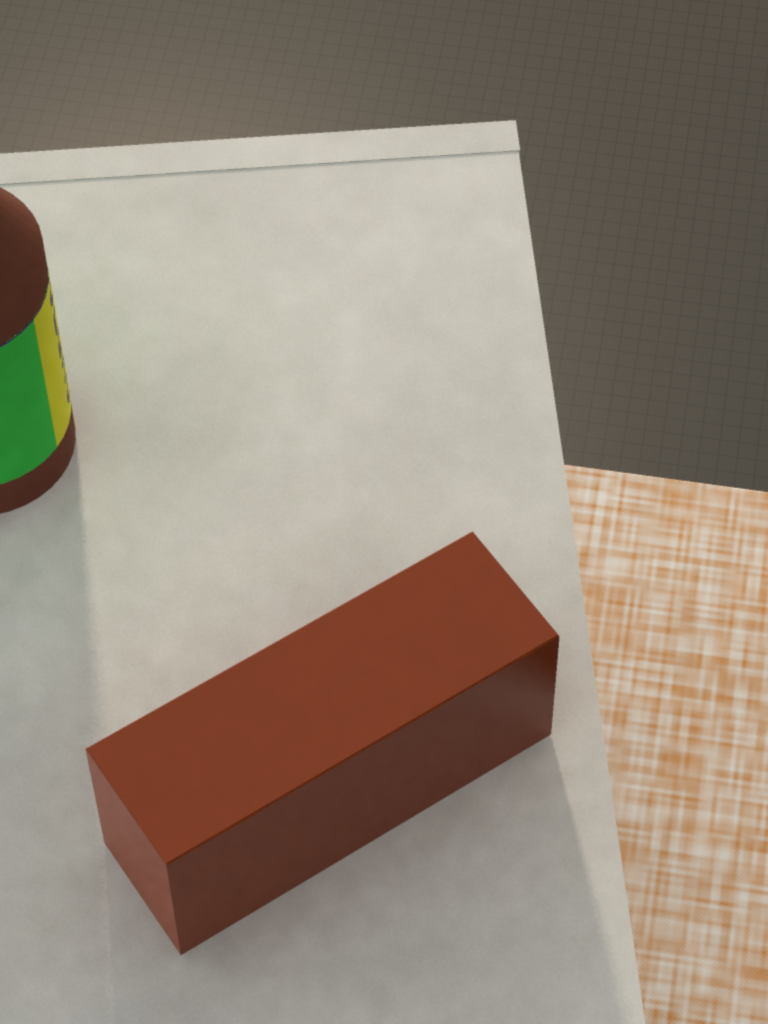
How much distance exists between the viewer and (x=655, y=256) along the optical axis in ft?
7.054

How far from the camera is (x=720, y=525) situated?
123.6 cm

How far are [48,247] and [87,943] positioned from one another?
0.817ft

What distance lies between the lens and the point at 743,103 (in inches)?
88.32

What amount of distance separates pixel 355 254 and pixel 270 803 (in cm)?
23.7

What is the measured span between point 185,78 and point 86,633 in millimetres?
1530

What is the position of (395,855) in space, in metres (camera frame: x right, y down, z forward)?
(0.003, 0.096, 0.748)

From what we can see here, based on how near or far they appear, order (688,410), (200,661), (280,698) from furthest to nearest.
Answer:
(688,410) > (200,661) > (280,698)

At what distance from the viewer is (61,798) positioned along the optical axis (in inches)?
29.89

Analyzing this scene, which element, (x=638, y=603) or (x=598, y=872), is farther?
(x=638, y=603)

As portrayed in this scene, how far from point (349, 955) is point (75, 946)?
0.075m

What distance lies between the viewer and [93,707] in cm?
77.6

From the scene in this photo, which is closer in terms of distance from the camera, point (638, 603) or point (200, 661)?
point (200, 661)

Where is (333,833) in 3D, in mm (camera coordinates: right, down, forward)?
(-14, 87, 732)

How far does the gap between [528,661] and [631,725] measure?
0.460 m

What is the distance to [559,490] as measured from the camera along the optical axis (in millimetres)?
818

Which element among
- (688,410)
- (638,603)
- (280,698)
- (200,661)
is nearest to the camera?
(280,698)

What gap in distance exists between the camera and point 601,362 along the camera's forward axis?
209.0 centimetres

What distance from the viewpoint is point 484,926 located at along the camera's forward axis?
736 millimetres

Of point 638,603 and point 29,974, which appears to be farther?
point 638,603

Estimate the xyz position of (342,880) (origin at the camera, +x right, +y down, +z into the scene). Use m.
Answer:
(-0.011, 0.102, 0.744)

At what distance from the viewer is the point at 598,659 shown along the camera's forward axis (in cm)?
119.6
